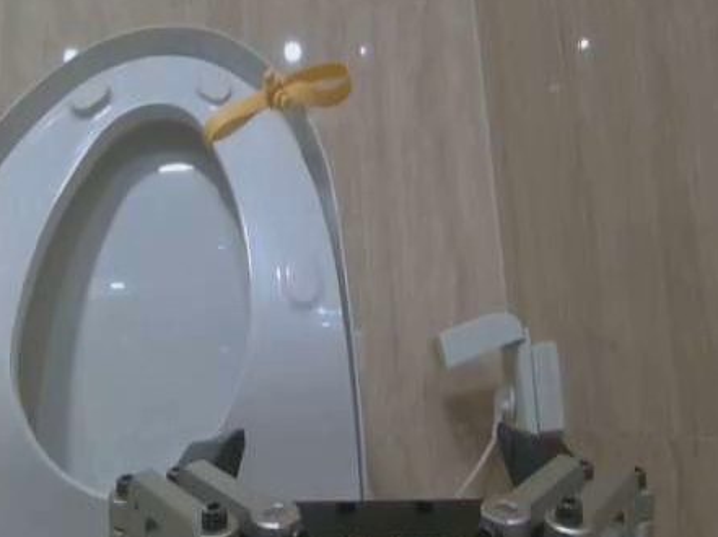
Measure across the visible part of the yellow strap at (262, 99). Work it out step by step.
Physical size ≈ 14.2 cm
Endpoints: (212, 116), (347, 73)
Size in the image = √((347 - 212)² + (116 - 73)²) = 142 px
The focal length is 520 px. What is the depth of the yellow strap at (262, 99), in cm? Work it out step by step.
Depth = focal length × physical size / size in the image = 520 × 14.2 / 142 = 52.0 cm
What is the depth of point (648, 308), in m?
0.48
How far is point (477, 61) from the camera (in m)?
0.89
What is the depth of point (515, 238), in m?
0.77
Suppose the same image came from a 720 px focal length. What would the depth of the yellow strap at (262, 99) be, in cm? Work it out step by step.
Depth = focal length × physical size / size in the image = 720 × 14.2 / 142 = 72.0 cm
